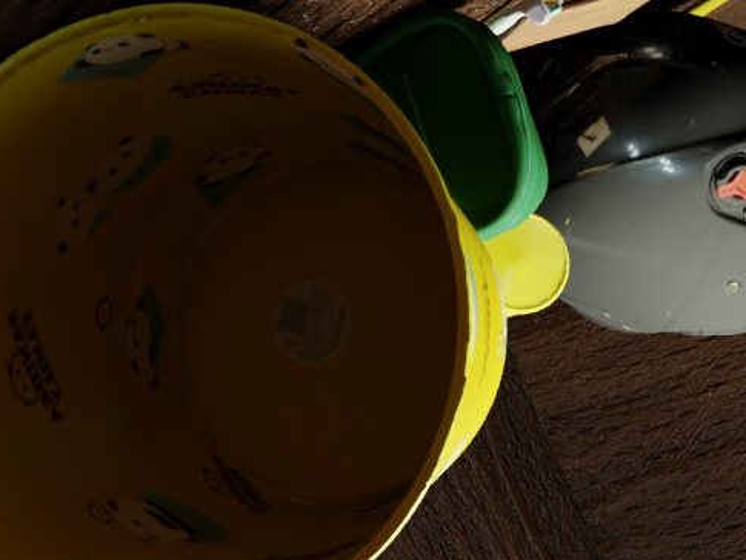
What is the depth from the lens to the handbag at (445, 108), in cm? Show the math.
Edge pixels: (404, 20), (538, 209)
Physical size across the line of sight ≈ 12.8 cm
Size in pixels = √((538 − 404)² + (209 − 20)²) = 232 px
Focal length ≈ 1410 px
Distance = focal length × physical size / size in pixels = 1410 × 12.8 / 232 = 77.8 cm
